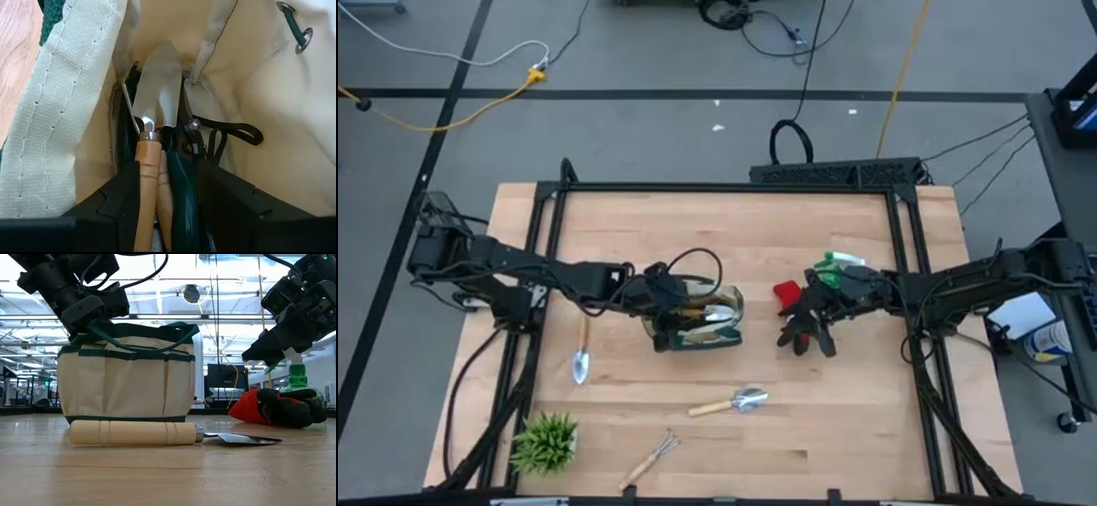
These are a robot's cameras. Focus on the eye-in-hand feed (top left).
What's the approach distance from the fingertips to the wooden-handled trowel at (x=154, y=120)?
56 millimeters forward.
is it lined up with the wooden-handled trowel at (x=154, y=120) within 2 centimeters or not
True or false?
true
